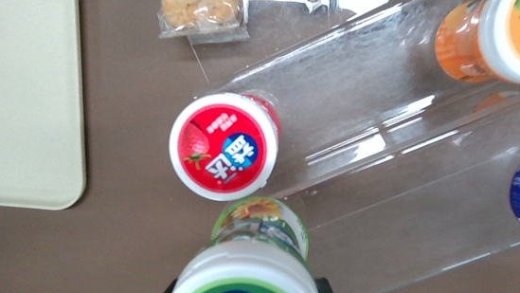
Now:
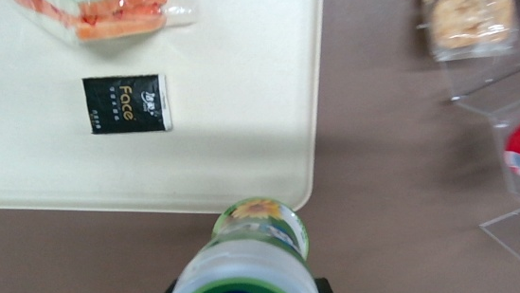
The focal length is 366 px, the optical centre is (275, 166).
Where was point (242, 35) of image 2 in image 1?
[9, 20]
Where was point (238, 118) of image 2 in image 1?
[12, 104]
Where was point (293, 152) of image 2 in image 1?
[66, 142]
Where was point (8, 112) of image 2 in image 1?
out of view
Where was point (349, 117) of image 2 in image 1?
[122, 107]
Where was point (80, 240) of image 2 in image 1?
out of view
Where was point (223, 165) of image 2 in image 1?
[1, 153]
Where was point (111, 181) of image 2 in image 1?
out of view
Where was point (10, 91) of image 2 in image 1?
out of view
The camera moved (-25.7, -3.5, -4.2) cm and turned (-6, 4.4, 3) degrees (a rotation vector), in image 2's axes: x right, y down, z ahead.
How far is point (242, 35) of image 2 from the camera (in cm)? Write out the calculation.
Match in image 1: (9, 20)
Lens distortion: small
With the camera's turn undone = (9, 20) rotated by (6, -4.4, -3) degrees = (-61, -21)
Shift in x = -61 - 242 = -303 px
Pixels from centre = -61 - 275 = -336 px
Depth = (focal length * move right - pixels from centre * move ahead) / shift = (366 * (-25.7) - (-336) * (-4.2)) / (-303) = (-9406.2 - 1411.2) / (-303) = -10817.4 / (-303) = 35.7 cm
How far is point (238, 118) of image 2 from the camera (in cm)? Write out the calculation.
Match in image 1: (12, 104)
Lens distortion: small
With the camera's turn undone = (12, 104) rotated by (6, -4.4, -3) degrees = (-44, 74)
Shift in x = -44 - 238 = -282 px
Pixels from centre = -44 - 275 = -319 px
Depth = (focal length * move right - pixels from centre * move ahead) / shift = (366 * (-25.7) - (-319) * (-4.2)) / (-282) = (-9406.2 - 1339.8) / (-282) = -10746 / (-282) = 38.1 cm
